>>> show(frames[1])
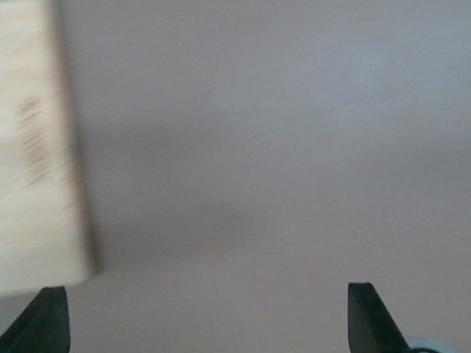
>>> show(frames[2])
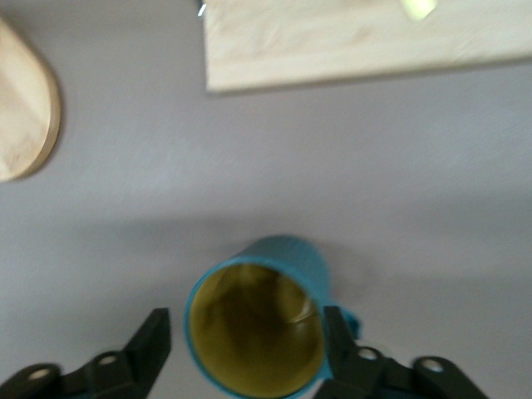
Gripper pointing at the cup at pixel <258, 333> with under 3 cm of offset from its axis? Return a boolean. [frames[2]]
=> false
